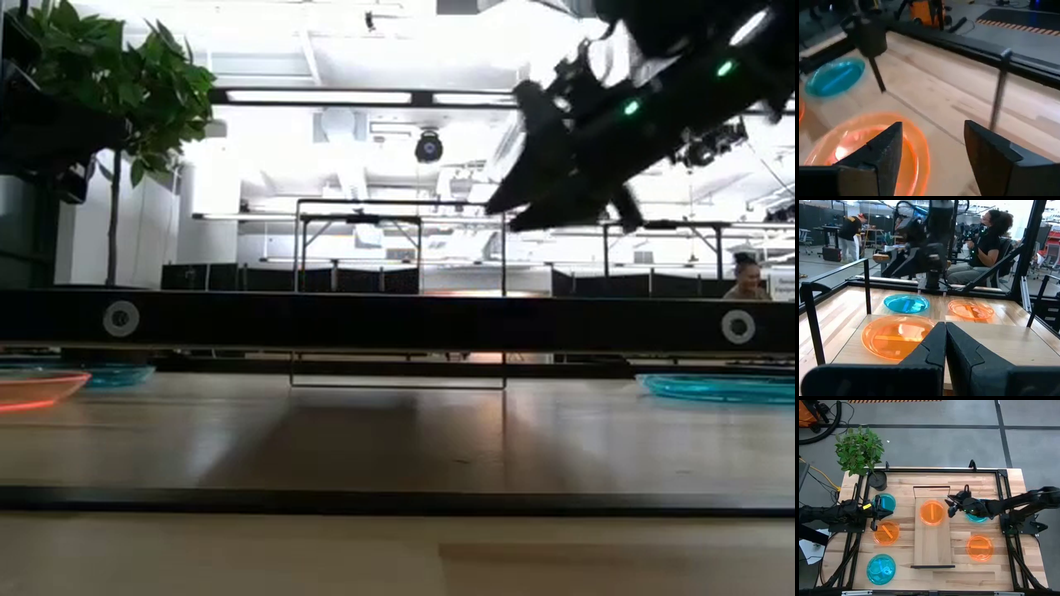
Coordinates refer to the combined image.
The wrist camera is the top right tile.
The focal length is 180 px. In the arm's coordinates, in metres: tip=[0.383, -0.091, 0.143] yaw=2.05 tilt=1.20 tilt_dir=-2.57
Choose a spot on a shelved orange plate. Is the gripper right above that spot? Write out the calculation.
Shelved orange plate: pixel (848, 142)
Where the gripper would land: (950, 191)
Offset right in the picture ~ -0.129 m
Offset up in the picture ~ 0.070 m
Picture right, in the arm's axes = (cos(yaw), sin(yaw)) = (cos(2.05), sin(2.05)) = (-0.461, 0.887)
Picture up, in the arm's axes = (-sin(yaw), cos(yaw)) = (-0.887, -0.461)
Move = offset right * picture right + offset up * picture up = -0.129 * (-0.461, 0.887) + 0.070 * (-0.887, -0.461) = (-0.003, -0.147) m
Goal = tip + move = (0.383, -0.091) + (-0.003, -0.147) = (0.380, -0.238) m
Distance to move = sqrt((-0.003)**2 + (-0.147)**2) = 0.147 m
Lined up (within 0.02 m)? 0.147 >= 0.02, so no
